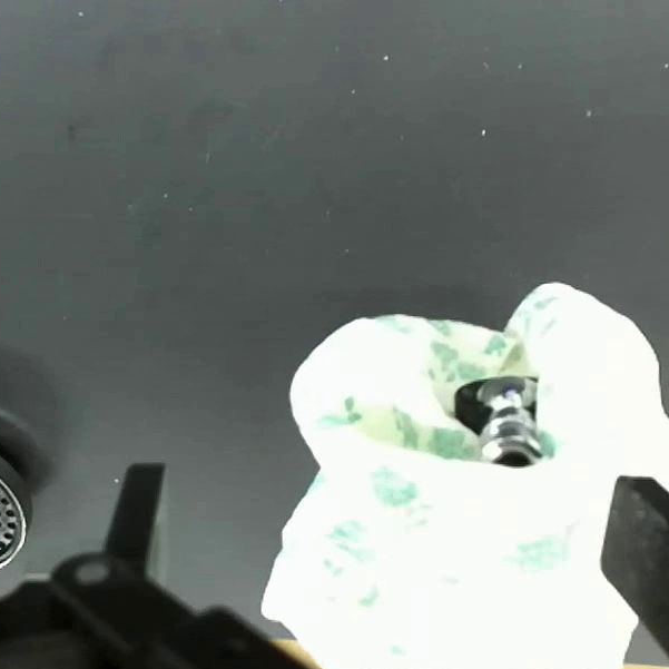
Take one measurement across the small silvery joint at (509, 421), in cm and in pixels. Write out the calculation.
Real span ≈ 2.1 cm
Edges: (463, 425), (536, 419)
Span in the image = √((536 − 463)² + (425 − 419)²) = 73 px
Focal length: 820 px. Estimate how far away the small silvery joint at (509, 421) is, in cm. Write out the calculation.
Distance from the camera = focal length × real span / span in the image = 820 × 2.1 / 73 = 23.6 cm
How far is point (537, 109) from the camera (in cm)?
37.2
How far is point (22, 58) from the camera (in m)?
0.38
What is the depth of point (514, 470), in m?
0.21
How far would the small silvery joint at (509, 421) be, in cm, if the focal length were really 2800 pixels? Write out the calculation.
Distance from the camera = focal length × real span / span in the image = 2800 × 2.1 / 73 = 80.5 cm
